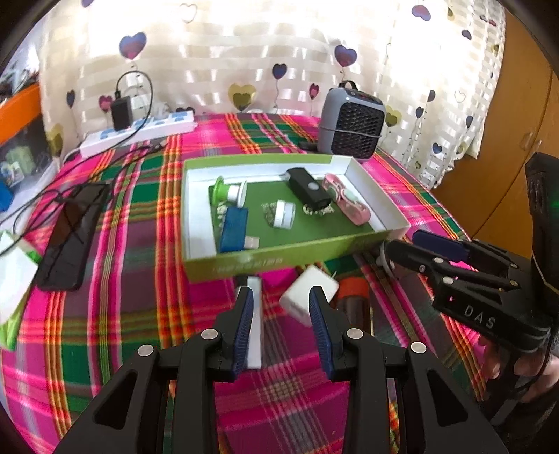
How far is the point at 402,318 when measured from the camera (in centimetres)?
17.8

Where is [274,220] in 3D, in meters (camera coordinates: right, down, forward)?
(-0.005, -0.016, 0.212)

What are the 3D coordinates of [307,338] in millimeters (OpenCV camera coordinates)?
(23, 80, 157)

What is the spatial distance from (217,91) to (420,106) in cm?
62.9

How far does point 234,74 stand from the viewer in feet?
1.256

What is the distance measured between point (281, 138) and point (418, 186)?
30.0 cm

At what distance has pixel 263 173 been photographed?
278mm

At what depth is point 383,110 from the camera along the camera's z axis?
0.288m

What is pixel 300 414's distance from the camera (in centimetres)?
11.6

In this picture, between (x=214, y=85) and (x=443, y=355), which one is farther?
(x=214, y=85)

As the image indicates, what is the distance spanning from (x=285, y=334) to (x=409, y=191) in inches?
13.78

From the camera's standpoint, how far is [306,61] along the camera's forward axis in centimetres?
40.0

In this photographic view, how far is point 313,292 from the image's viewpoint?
0.111 meters

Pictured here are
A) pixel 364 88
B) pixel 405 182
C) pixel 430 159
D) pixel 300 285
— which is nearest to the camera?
pixel 300 285

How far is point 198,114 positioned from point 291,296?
48.4cm

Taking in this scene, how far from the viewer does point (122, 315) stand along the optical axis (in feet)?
0.450

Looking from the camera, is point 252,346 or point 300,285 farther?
point 300,285

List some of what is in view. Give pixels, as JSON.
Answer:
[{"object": "phone", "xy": [70, 238]}]
